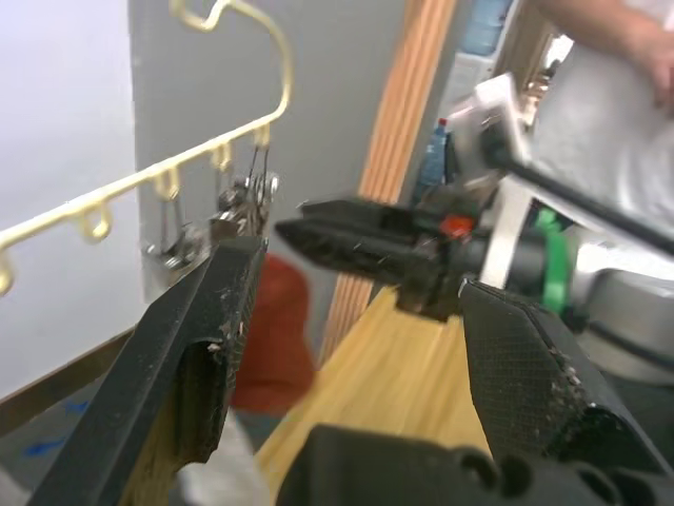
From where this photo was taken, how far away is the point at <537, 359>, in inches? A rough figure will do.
3 in.
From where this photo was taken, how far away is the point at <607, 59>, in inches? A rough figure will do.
25 in.
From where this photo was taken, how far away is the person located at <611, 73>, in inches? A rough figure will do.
25 in.
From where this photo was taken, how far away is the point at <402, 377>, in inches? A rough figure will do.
17 in.
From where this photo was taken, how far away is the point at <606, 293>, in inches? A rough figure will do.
8 in.
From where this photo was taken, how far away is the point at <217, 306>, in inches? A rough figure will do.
3 in.
